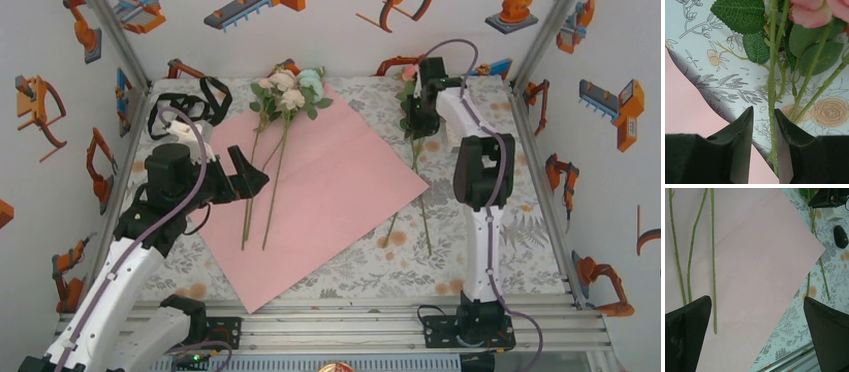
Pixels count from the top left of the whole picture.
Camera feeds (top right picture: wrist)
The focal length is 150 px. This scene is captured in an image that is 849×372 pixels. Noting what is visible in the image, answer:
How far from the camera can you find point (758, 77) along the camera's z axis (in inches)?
6.25

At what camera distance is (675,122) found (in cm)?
21.6

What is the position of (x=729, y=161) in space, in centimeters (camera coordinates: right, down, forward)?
(-1.0, 2.5, 5.5)

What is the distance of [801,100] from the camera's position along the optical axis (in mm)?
161

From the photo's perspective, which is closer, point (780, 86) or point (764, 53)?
point (764, 53)

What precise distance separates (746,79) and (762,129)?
7.0cm

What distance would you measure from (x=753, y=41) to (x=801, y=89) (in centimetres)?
6.7

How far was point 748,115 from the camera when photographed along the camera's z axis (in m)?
0.12

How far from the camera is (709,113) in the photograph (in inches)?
7.70

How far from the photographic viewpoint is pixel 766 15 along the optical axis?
109 millimetres

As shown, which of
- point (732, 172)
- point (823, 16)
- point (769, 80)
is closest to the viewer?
point (732, 172)

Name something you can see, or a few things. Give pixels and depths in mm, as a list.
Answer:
- flower stem (773,76): 143 mm

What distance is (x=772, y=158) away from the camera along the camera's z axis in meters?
0.21

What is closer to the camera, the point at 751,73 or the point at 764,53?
the point at 764,53

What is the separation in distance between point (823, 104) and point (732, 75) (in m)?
0.10

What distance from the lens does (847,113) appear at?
0.16 metres

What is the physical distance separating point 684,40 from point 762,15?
0.309 ft

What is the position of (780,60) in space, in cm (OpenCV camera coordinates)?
(2.2, -3.0, 14.0)
